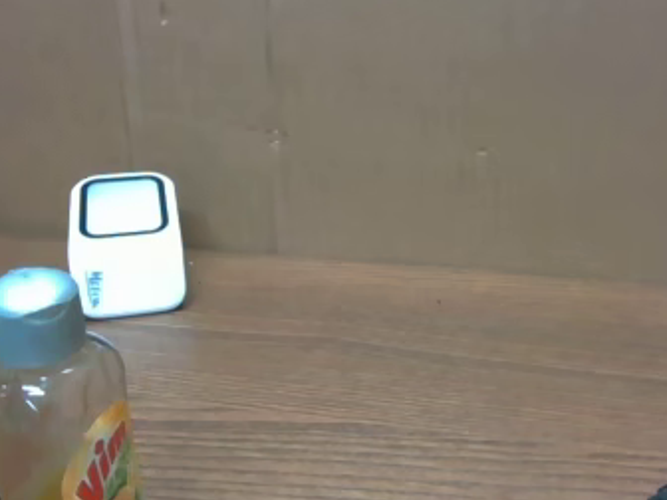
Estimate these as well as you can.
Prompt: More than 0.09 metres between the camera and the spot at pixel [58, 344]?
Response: yes

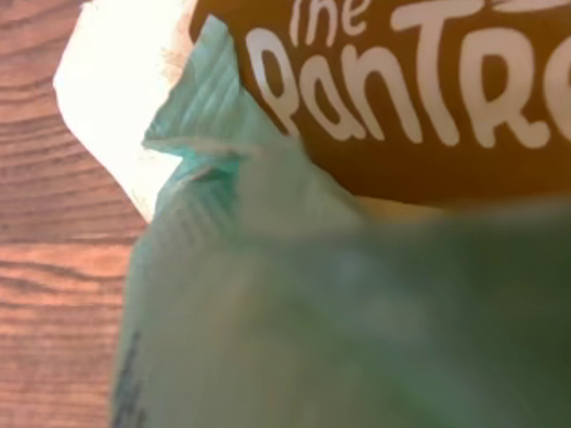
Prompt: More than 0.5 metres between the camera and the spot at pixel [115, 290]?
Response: no

